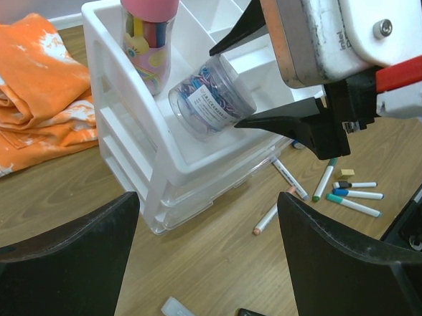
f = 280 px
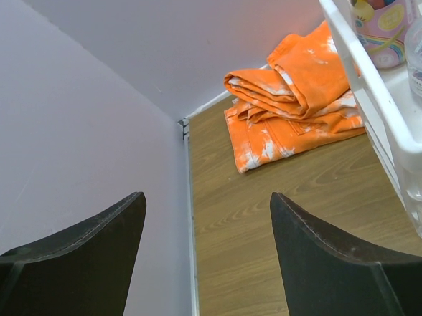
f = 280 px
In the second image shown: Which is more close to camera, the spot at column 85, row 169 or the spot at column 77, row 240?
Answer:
Of the two, the spot at column 85, row 169 and the spot at column 77, row 240, the one nearest the camera is the spot at column 77, row 240.
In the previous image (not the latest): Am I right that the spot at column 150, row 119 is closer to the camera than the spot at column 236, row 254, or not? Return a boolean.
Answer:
true
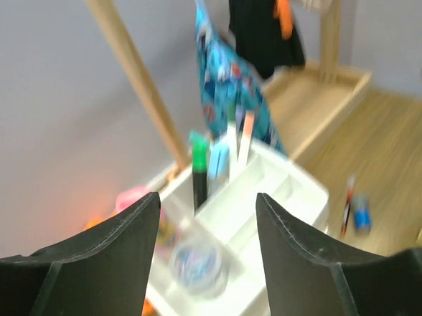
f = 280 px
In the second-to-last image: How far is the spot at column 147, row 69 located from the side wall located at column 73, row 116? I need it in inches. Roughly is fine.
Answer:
In the real scene, the spot at column 147, row 69 and the side wall located at column 73, row 116 are separated by 9 inches, point to point.
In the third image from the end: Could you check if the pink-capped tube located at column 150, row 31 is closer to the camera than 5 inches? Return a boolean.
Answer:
false
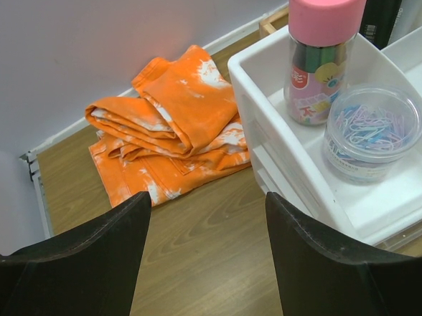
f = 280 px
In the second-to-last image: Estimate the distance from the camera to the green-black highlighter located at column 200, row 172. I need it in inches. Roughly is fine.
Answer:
Measured from the camera, the green-black highlighter located at column 200, row 172 is 15 inches away.
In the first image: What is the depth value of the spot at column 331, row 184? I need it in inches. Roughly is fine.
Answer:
The distance between the camera and the spot at column 331, row 184 comes out to 22 inches.
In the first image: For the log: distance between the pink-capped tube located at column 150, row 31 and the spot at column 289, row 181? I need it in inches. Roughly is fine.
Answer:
The Euclidean distance from the pink-capped tube located at column 150, row 31 to the spot at column 289, row 181 measures 16 inches.
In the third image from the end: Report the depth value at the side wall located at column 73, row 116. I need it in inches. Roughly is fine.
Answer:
The distance from the camera to the side wall located at column 73, row 116 is 20 inches.
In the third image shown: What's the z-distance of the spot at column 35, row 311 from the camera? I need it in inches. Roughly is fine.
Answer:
The distance between the lens and the spot at column 35, row 311 is 2 inches.
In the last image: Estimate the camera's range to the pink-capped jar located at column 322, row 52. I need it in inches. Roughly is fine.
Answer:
The pink-capped jar located at column 322, row 52 appears at a camera distance of 7 inches.
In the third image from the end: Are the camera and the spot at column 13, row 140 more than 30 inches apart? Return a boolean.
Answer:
false
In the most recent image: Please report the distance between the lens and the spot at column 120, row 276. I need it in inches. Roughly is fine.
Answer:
Along the camera's viewing axis, the spot at column 120, row 276 is 4 inches out.
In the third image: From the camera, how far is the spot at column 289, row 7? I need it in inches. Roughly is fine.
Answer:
Measured from the camera, the spot at column 289, row 7 is 15 inches away.
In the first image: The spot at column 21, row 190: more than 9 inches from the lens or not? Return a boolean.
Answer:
true
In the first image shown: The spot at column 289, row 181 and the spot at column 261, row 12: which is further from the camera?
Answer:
Of the spot at column 289, row 181 and the spot at column 261, row 12, the more remote from the camera is the spot at column 289, row 181.
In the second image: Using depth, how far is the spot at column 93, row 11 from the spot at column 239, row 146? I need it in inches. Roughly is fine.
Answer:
The distance from the spot at column 93, row 11 to the spot at column 239, row 146 is 15 inches.
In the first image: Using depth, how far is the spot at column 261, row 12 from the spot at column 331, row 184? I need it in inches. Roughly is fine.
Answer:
In the real scene, the spot at column 261, row 12 and the spot at column 331, row 184 are separated by 18 inches, point to point.
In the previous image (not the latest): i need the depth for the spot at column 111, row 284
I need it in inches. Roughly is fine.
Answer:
Judging by eye, the spot at column 111, row 284 is 3 inches from the camera.
